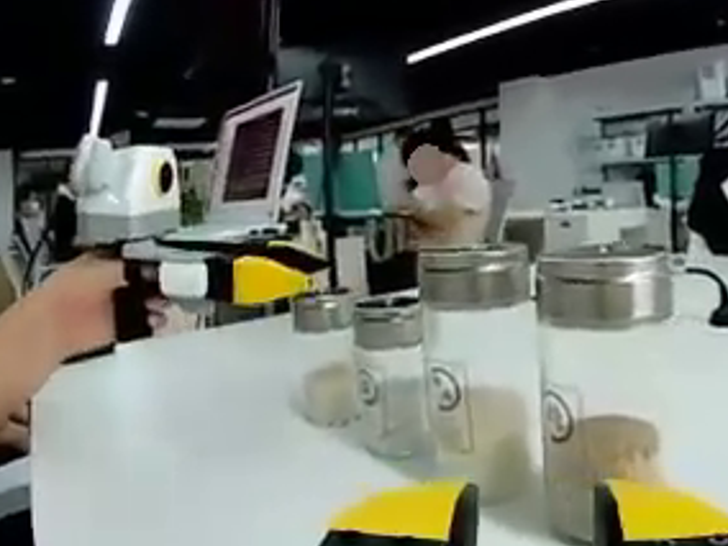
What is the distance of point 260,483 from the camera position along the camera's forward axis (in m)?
0.29

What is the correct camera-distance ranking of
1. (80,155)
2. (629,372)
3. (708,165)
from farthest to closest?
1. (708,165)
2. (80,155)
3. (629,372)

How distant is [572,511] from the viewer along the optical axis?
0.643 ft

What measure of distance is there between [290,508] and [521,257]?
0.574 feet

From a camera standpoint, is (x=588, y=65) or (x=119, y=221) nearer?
(x=119, y=221)

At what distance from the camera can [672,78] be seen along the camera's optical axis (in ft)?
15.10

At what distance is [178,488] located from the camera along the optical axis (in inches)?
11.44

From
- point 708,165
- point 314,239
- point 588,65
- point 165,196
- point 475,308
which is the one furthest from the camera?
point 588,65

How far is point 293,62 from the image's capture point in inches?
87.41

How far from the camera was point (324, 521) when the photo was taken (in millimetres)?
249

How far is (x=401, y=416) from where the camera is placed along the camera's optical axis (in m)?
0.31

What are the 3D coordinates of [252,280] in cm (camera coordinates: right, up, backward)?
(-7.4, -0.6, -35.3)

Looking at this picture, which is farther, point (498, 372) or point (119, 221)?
point (119, 221)

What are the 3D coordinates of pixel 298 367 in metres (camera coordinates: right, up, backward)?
(-0.067, -0.091, -0.525)

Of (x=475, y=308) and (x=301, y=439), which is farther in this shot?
(x=301, y=439)

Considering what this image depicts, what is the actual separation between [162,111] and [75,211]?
18.213ft

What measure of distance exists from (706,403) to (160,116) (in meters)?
5.83

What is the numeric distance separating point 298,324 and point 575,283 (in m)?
0.23

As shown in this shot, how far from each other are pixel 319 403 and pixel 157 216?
0.18 meters

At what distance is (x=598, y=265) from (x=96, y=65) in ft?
18.79

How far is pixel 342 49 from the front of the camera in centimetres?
226.6

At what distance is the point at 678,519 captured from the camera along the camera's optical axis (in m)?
0.08

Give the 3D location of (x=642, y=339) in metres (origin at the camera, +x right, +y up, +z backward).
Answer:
(0.099, -0.026, -0.177)
